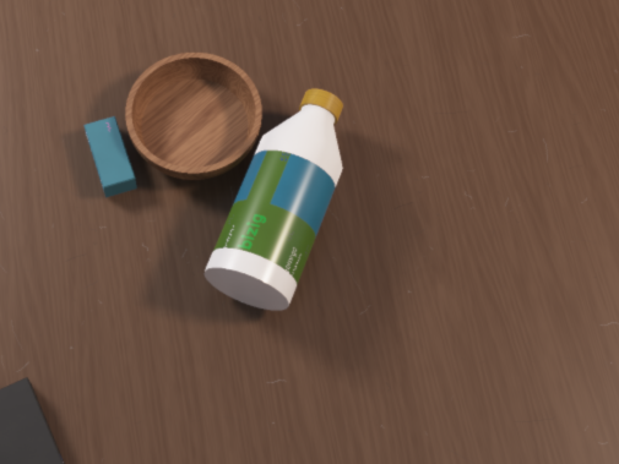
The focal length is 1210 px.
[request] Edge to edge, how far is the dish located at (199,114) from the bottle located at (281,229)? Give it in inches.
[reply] 0.2
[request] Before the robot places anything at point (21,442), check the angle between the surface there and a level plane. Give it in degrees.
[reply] 0
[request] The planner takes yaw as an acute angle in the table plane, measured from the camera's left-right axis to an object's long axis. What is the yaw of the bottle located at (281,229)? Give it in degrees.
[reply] 70
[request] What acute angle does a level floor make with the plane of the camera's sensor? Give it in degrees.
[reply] 22
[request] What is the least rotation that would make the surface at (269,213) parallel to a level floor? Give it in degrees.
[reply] 3
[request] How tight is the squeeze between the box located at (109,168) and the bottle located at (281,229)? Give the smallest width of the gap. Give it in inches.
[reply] 3.0
